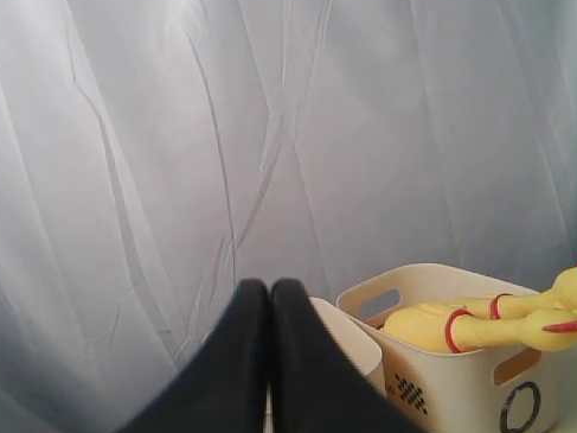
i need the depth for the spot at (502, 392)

653 mm

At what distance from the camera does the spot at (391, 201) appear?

1029 mm

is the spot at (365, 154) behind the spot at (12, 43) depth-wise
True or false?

true

